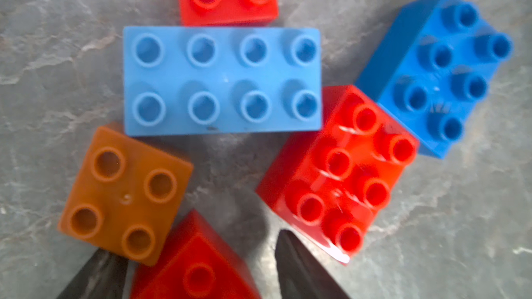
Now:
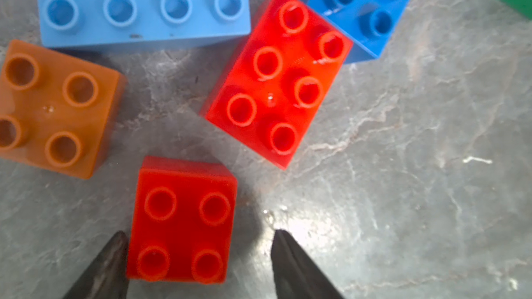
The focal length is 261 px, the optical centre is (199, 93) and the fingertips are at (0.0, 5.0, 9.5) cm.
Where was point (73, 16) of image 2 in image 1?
[160, 113]
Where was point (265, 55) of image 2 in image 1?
[336, 156]
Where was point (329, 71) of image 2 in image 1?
[396, 173]
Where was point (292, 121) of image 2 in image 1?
[357, 221]
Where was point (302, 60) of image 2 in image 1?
[370, 159]
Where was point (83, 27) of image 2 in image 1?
[167, 121]
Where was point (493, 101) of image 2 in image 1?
out of view
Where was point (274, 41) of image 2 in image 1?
[345, 141]
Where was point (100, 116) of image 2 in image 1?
[173, 209]
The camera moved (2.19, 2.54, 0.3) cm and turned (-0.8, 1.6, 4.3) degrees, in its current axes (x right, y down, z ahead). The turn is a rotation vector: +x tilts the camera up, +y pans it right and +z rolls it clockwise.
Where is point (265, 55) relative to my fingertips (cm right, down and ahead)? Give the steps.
In image 1: (336, 156)
Lens distortion: small
Corrected for the turn = (336, 156) rotated by (0.8, -1.6, -4.3) degrees = (331, 141)
Disparity in y = 141 - 55 = 86 px
Pixels from centre = 141 - 93 = 48 px
Depth = (focal length · move down - pixels from centre · move ahead) / disparity = (261 · 2.54 - 48 · 0.3) / 86 = (662.94 - 14.4) / 86 = 648.54 / 86 = 7.5 cm
Right of the camera = (x - centre x) · depth / focal length = (265 - 199) · 7.5 / 261 = 1.9 cm
Down from the camera = (y - centre y) · depth / focal length = (55 - 93) · 7.5 / 261 = -1.1 cm
From the fingertips = (right, down, depth) - fingertips = (1.9, -1.1, 7.5) - (0.0, 5.0, 9.5) = (1.9, -6.1, -2.0) cm
Would the fingertips close on that exact spot? no
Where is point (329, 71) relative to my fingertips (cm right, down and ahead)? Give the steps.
In image 1: (396, 173)
Lens distortion: small
Corrected for the turn = (396, 173) rotated by (0.8, -1.6, -4.3) degrees = (389, 153)
Disparity in y = 153 - 71 = 82 px
Pixels from centre = 153 - 93 = 60 px
Depth = (focal length · move down - pixels from centre · move ahead) / disparity = (261 · 2.54 - 60 · 0.3) / 82 = (662.94 - 18) / 82 = 644.94 / 82 = 7.9 cm
Right of the camera = (x - centre x) · depth / focal length = (329 - 199) · 7.9 / 261 = 3.9 cm
Down from the camera = (y - centre y) · depth / focal length = (71 - 93) · 7.9 / 261 = -0.7 cm
From the fingertips = (right, down, depth) - fingertips = (3.9, -0.7, 7.9) - (0.0, 5.0, 9.5) = (3.9, -5.7, -1.6) cm
Would the fingertips close on that exact spot? no
